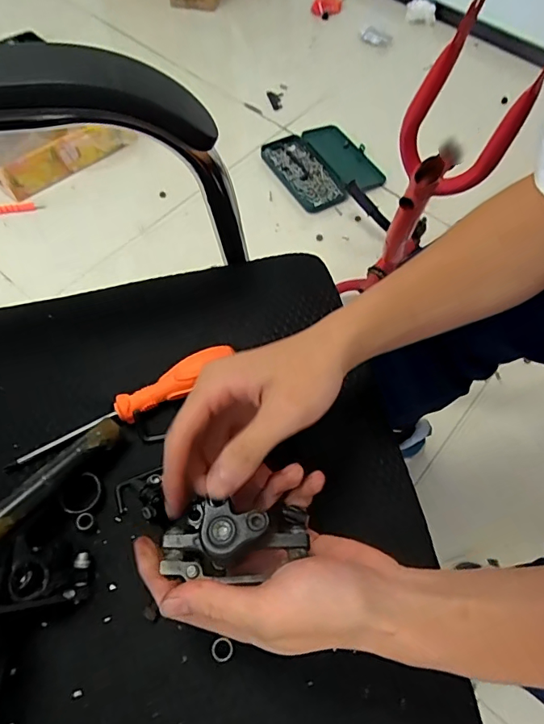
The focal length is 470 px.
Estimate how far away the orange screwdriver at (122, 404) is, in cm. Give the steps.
Edge pixels: (13, 468), (230, 347)
Real size across the view ~ 20.2 cm
Size in pixels = sqrt((230 - 13)**2 + (468 - 347)**2) = 248 px
Distance from the camera = focal length * real size / size in pixels = 470 * 20.2 / 248 = 38.3 cm
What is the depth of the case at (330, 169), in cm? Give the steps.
Edge pixels: (261, 148), (385, 183)
Real size across the view ~ 32.5 cm
Size in pixels = sqrt((385 - 261)**2 + (183 - 148)**2) = 129 px
Distance from the camera = focal length * real size / size in pixels = 470 * 32.5 / 129 = 118.4 cm
